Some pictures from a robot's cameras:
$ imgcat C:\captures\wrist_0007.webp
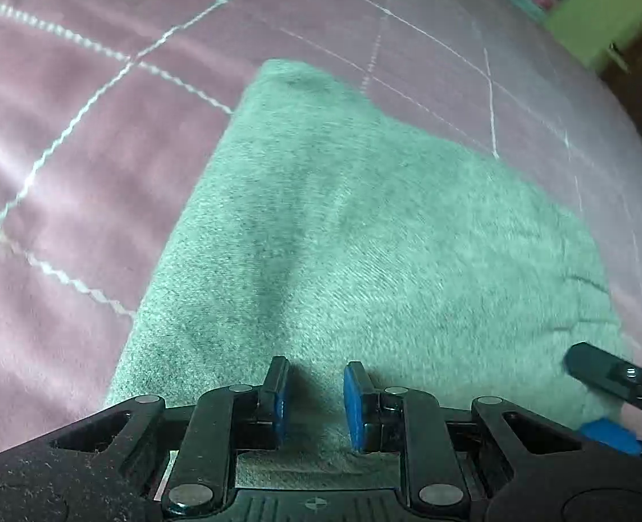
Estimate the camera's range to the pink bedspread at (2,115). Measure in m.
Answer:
0.174 metres.
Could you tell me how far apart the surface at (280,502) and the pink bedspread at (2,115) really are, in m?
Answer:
Looks like 0.234 metres.
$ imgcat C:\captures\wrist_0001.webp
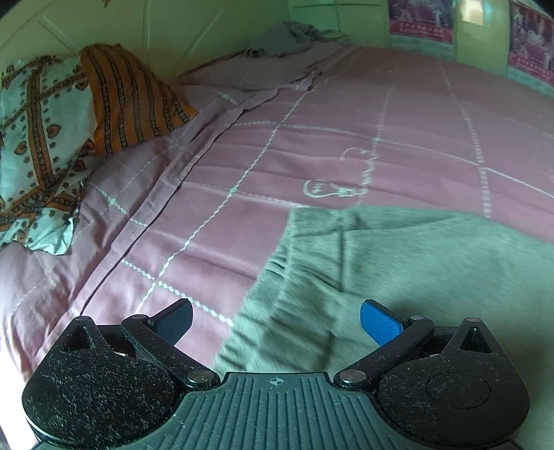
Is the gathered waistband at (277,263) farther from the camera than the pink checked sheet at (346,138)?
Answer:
no
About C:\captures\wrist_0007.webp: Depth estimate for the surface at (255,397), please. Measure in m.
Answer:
The depth is 0.104 metres.
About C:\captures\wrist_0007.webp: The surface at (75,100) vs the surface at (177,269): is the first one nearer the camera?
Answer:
no
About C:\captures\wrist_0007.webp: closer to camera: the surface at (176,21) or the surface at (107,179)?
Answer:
The surface at (107,179) is closest.
